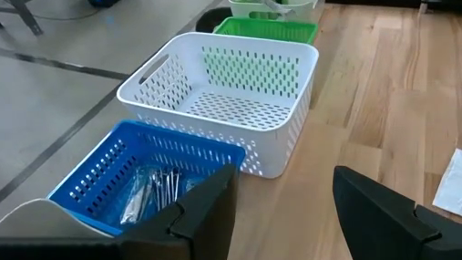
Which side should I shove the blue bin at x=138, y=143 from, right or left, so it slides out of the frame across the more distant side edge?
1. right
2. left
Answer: 2.
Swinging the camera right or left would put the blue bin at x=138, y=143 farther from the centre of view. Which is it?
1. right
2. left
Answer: 1.
